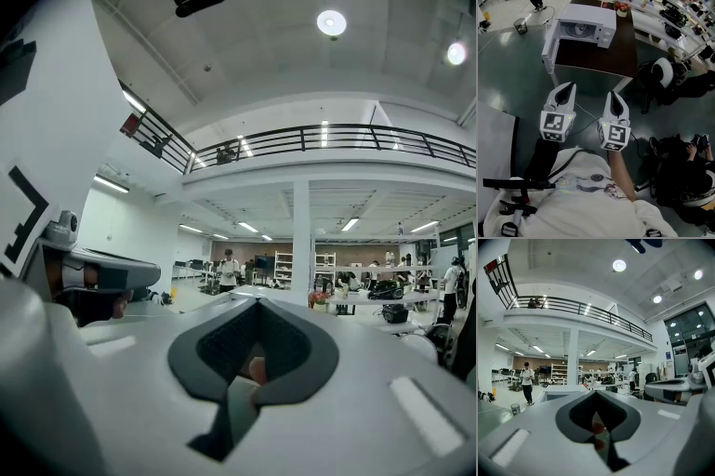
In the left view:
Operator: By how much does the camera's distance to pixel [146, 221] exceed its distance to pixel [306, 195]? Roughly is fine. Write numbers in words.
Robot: one hundred seventy-four centimetres
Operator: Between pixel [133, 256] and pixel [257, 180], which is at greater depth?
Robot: pixel [133, 256]
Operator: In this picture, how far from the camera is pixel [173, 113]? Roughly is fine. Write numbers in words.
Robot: three hundred eight centimetres
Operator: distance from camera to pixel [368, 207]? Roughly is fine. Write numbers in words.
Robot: two hundred ten centimetres
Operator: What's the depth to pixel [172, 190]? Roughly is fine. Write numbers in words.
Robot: two hundred seventy-seven centimetres
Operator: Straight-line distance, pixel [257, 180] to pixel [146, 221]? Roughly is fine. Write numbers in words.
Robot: two hundred ninety-eight centimetres
